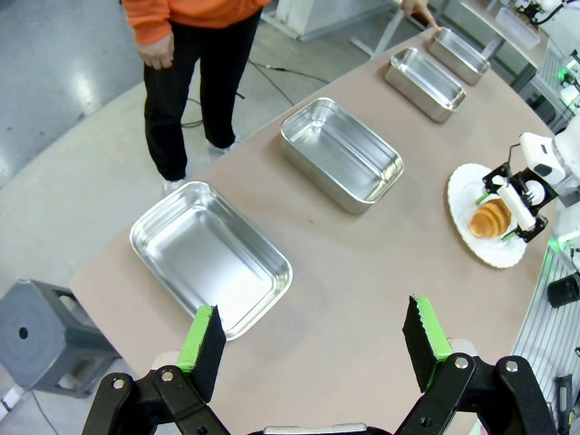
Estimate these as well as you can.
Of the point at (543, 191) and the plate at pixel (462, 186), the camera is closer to the point at (543, 191).
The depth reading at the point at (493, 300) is 50.2 cm.
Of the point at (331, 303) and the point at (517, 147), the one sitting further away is the point at (517, 147).
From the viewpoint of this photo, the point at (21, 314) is 67.3 cm away.
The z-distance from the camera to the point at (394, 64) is 61.7 cm.
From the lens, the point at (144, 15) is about 55.1 cm away.
